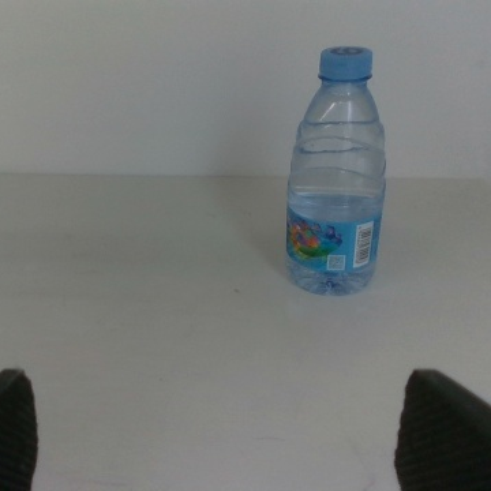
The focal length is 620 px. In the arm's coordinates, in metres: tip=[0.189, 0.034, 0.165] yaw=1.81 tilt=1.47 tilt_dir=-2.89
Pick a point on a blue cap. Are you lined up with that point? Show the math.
Blue cap: pixel (345, 60)
Going straight down, the gripper lands: below the image
Offset right in the image ≈ 0.087 m
Offset up in the image ≈ 0.293 m
Image right, in the arm's axes = (cos(yaw), sin(yaw)) = (cos(1.81), sin(1.81)) = (-0.237, 0.972)
Image up, in the arm's axes = (-sin(yaw), cos(yaw)) = (-0.972, -0.237)
Move = offset right × image right + offset up × image up = 0.087 × (-0.237, 0.972) + 0.293 × (-0.972, -0.237) = (-0.305, 0.015) m
New position = tip + move = (0.189, 0.034) + (-0.305, 0.015) = (-0.116, 0.049) m
Length of the move = √((-0.305)² + 0.015²) = 0.305 m
Lined up (within 0.02 m)? 0.305 ≥ 0.02, so no
